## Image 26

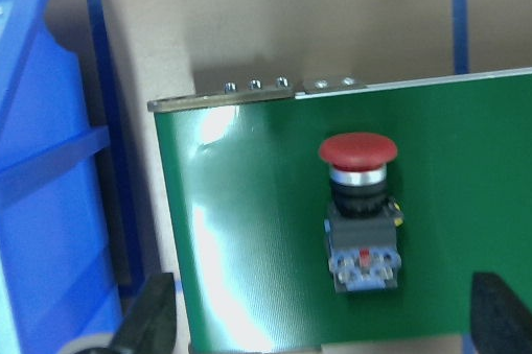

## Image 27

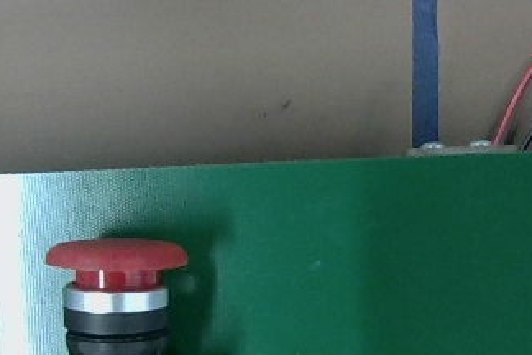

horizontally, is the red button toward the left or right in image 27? Left
